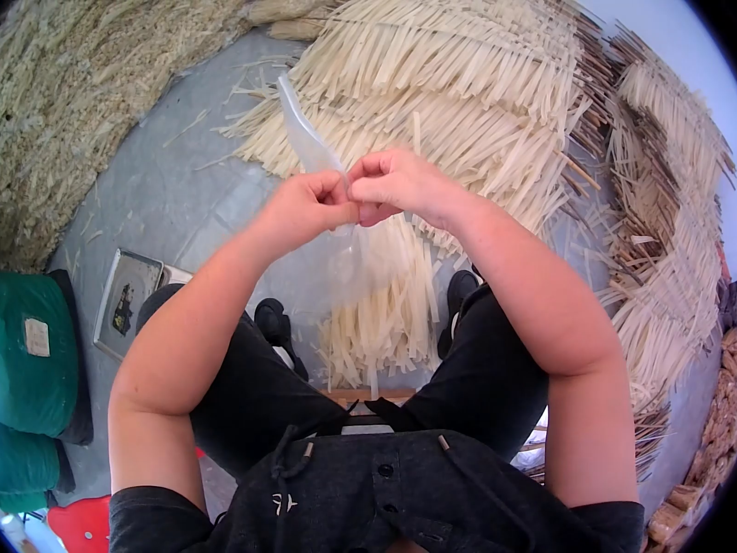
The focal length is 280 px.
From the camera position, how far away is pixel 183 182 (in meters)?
0.810

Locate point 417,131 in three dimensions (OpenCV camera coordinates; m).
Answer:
(0.153, -0.428, 0.755)

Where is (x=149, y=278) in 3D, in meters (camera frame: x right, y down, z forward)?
(-0.619, 0.009, 0.626)

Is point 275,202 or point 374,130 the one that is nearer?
point 275,202

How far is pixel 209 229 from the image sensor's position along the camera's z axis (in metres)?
0.762

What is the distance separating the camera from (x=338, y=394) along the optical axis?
0.665 meters

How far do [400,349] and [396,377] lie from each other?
0.277 ft

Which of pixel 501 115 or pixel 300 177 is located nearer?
pixel 300 177

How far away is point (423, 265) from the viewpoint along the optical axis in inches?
29.93

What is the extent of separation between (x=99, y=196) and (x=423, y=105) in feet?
4.445

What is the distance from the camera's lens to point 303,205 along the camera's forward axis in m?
0.256

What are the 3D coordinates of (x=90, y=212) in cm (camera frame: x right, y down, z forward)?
(-120.6, -27.9, 75.1)

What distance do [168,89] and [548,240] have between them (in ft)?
5.828

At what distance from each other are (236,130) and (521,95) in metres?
0.995

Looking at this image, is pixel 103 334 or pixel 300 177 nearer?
pixel 300 177

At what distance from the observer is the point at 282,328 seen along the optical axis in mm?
653

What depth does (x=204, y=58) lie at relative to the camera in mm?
954

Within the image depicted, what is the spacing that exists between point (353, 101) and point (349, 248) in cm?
49.3

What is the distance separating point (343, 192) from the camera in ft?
0.927

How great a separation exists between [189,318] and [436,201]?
240mm

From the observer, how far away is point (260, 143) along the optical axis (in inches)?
32.32
